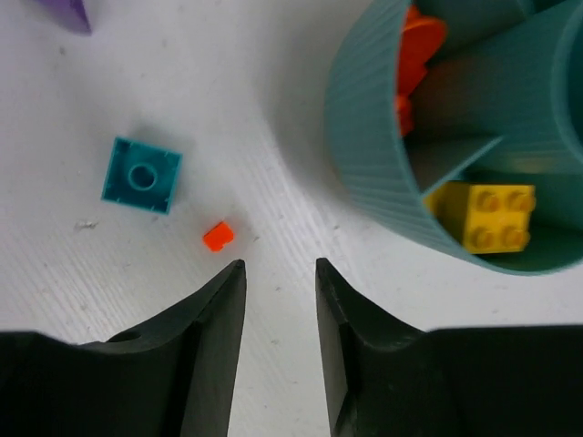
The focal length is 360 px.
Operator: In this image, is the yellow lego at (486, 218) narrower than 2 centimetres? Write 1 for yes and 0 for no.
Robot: 0
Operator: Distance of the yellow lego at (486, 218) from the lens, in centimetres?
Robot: 15.8 centimetres
